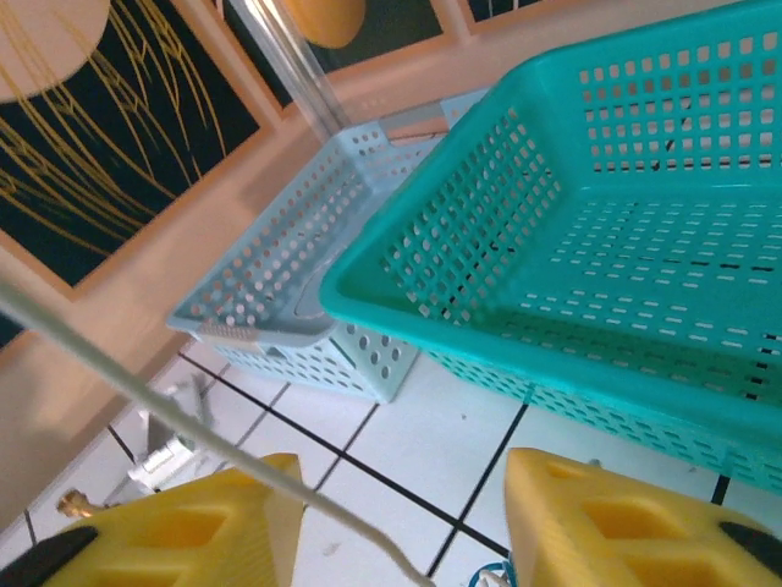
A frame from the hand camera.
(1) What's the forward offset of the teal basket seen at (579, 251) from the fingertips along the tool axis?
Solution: About 9.9 in
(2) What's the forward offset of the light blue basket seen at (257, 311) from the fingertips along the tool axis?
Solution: About 13.6 in
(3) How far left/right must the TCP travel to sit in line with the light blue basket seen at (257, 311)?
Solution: Left 5.2 in
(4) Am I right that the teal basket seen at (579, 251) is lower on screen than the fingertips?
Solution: No
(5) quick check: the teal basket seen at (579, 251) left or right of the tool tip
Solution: Right
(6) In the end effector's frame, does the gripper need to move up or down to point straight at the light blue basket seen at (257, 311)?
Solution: Down
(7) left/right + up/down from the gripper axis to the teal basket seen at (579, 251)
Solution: Right 5.2 in; down 2.0 in
